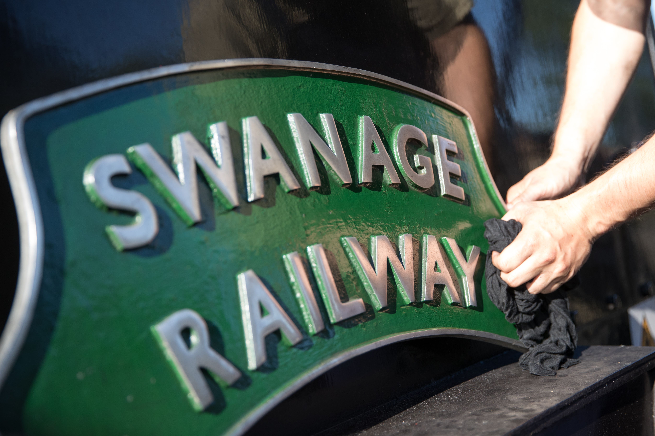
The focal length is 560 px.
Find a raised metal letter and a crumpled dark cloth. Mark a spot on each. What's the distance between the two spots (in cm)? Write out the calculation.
Raised metal letter: at (187, 171), depth ≈ 42.4 cm
Crumpled dark cloth: at (532, 310), depth ≈ 57.6 cm
Difference in the image plane ≈ 34.4 cm
Depth difference = 57.6 - 42.4 = 15.2 cm
Total distance = √(difference in the image plane² + depth difference²) = √(34.4² + 15.2²) = 37.6 cm
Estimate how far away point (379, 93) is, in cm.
57.2
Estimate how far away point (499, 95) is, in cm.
75.8
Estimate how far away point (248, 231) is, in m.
0.447
